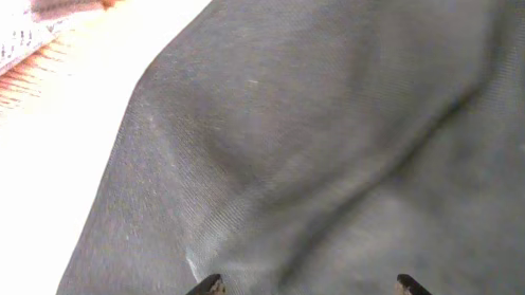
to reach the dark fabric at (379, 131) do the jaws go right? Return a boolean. true
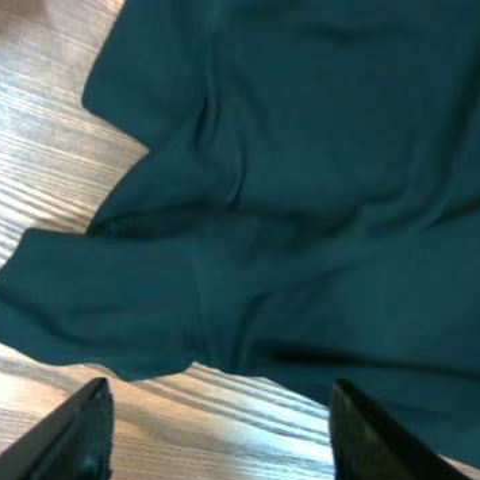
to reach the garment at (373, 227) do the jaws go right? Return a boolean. true
